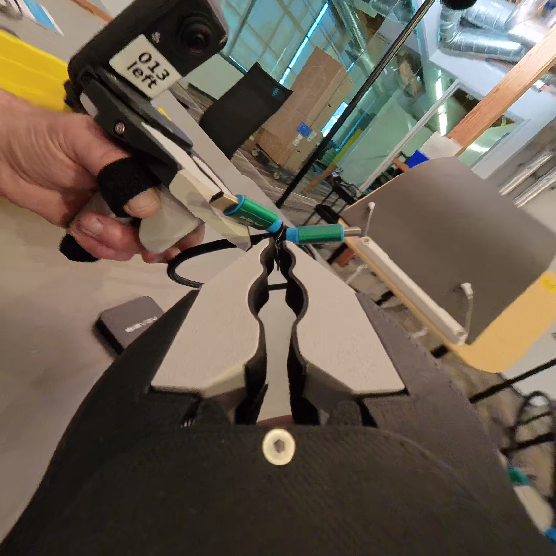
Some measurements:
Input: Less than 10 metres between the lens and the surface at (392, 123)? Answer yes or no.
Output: yes
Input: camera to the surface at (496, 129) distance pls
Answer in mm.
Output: around 3235 millimetres
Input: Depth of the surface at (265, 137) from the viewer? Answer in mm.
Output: around 3888 millimetres
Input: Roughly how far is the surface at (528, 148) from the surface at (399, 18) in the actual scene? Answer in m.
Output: around 2.328 metres
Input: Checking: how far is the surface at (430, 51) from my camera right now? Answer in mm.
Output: around 3242 millimetres
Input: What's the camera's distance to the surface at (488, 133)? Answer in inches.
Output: around 129.8 inches
